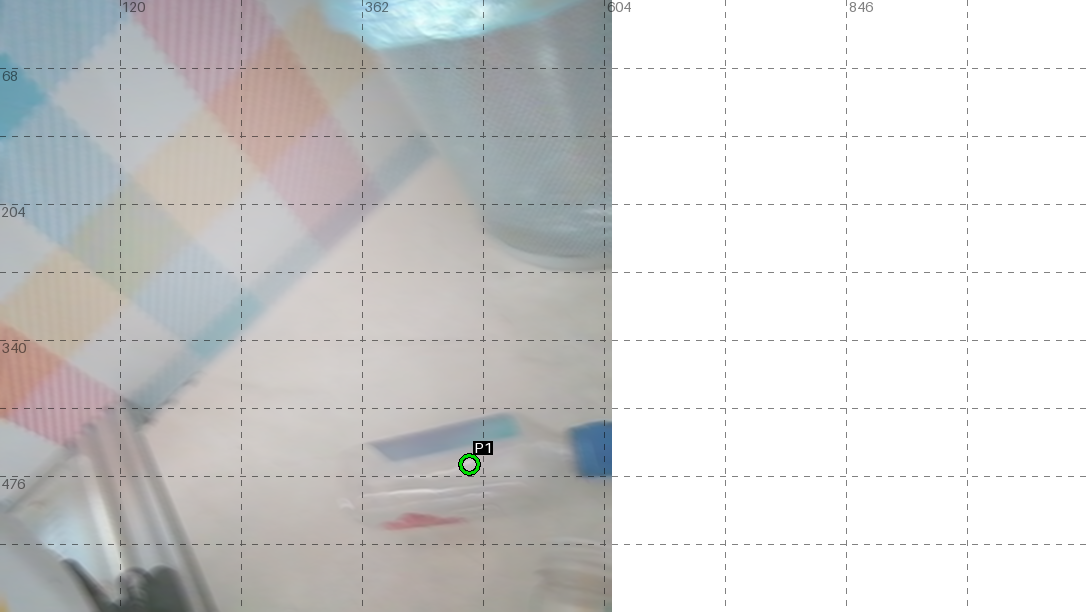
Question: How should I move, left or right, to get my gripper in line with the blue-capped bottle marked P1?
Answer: right

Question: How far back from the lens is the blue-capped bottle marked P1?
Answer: about 0.367 m

